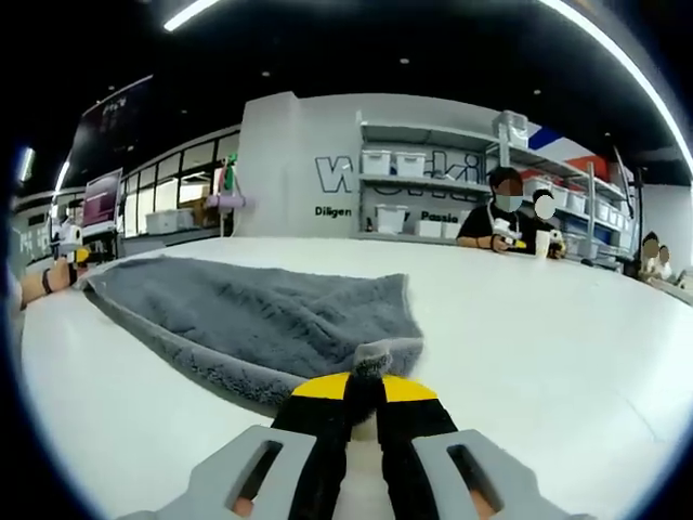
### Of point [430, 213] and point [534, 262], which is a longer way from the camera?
point [430, 213]

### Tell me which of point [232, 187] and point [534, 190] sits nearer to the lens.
point [534, 190]

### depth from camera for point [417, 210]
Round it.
2.6 m

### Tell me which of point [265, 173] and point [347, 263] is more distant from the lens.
point [265, 173]

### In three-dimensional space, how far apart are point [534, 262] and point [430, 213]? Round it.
2.0 m

